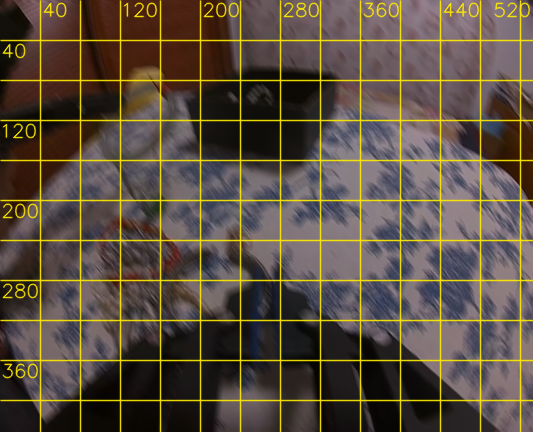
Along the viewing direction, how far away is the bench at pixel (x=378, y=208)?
16.2 cm

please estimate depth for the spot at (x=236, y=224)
16.2 cm

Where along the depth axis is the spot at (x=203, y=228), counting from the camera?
16.2 cm

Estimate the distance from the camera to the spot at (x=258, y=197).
17.9 cm

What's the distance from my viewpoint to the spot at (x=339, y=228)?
15.3 cm

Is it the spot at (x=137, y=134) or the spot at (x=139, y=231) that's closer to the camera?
The spot at (x=139, y=231)

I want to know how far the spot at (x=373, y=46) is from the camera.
132.4 cm

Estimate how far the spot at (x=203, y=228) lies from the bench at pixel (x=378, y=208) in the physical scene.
13.5 cm

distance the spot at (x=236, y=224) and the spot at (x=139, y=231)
7.7 cm

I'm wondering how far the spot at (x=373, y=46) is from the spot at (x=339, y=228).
202.0 cm

